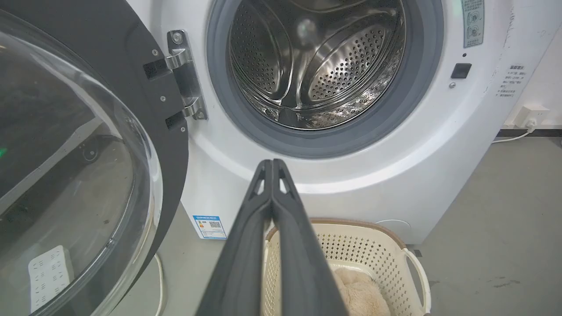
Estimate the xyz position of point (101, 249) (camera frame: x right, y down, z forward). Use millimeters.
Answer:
(-229, 125, 271)

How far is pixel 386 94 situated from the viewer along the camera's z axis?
1.277ft

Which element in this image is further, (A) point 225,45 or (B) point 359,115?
(B) point 359,115

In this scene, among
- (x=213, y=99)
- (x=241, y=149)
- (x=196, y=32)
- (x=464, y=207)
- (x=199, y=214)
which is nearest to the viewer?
(x=196, y=32)

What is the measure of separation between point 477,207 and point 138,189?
923mm

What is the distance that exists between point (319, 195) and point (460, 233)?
489 mm

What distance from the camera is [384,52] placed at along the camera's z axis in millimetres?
356

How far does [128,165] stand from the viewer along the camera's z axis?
267 mm

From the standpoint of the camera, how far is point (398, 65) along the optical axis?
0.35m

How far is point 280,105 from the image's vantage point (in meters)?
0.46

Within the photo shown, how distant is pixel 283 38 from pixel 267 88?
9.8 centimetres

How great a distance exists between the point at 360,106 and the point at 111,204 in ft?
1.47

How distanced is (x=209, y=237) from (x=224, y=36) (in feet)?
1.69

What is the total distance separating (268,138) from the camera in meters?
0.40

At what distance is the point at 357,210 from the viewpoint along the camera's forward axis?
478mm

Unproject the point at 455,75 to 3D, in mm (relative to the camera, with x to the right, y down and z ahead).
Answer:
(263, -115, 306)

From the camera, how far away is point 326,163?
0.43 m

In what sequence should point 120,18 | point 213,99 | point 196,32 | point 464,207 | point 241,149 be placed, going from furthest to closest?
point 464,207 > point 241,149 > point 213,99 > point 196,32 > point 120,18

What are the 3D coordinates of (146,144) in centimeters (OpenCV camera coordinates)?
(-13.2, -0.8, 21.4)

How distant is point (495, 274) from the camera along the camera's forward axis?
0.51 metres

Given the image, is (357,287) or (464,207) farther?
(464,207)

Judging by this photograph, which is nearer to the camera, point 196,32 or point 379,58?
point 196,32

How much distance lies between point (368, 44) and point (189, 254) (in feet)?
2.20
